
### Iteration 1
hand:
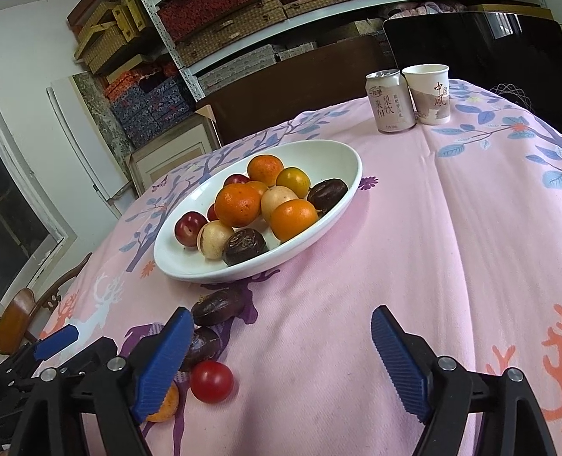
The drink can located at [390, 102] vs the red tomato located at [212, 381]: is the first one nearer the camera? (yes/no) No.
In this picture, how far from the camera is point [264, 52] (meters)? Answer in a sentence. Point [264, 52] sits about 1.026 m away.
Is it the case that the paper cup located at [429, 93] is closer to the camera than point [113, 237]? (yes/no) Yes.

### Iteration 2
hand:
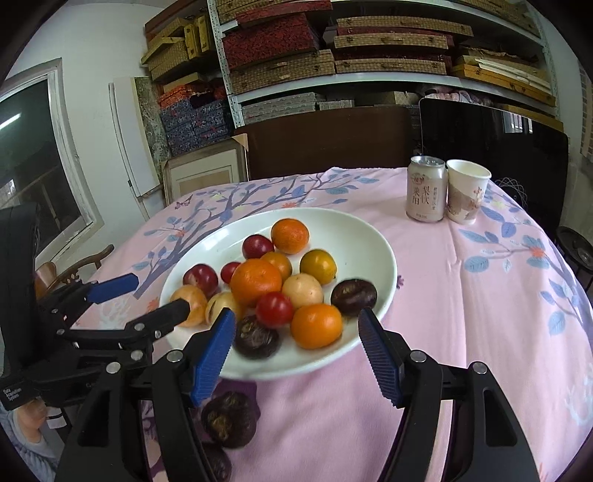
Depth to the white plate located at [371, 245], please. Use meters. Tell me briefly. Roughly 0.249 m.
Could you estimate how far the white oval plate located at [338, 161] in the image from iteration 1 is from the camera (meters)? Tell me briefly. Depth: 0.301 m.
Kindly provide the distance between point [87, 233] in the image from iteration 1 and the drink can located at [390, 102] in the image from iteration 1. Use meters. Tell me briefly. About 1.471 m.
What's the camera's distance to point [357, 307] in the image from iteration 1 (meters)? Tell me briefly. Depth: 0.170 m.
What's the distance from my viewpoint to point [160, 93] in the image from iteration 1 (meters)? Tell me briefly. Around 1.238 m.
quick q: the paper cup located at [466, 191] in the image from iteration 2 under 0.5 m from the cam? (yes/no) Yes.
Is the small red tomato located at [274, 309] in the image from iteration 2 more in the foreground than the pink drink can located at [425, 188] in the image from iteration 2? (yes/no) Yes.
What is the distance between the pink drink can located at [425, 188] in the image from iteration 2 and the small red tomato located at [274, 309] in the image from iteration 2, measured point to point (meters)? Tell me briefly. 0.260 m or so.
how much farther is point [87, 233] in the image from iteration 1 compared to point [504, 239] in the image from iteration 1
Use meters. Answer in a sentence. It's 1.012 m deeper.
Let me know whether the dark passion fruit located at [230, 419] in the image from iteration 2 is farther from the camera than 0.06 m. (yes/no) Yes.
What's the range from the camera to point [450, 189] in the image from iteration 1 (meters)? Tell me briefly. Close to 0.211 m.
